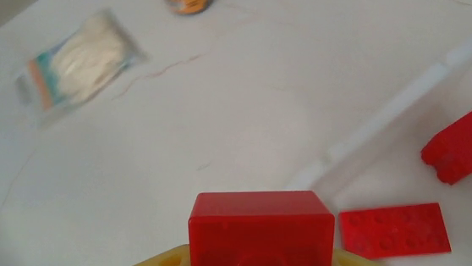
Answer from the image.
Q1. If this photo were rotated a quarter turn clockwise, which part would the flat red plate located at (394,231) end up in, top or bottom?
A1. bottom

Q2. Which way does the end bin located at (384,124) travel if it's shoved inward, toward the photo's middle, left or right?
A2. left

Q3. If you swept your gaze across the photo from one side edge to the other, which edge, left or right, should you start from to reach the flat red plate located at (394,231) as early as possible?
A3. right

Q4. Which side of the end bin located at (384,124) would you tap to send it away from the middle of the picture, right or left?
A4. left

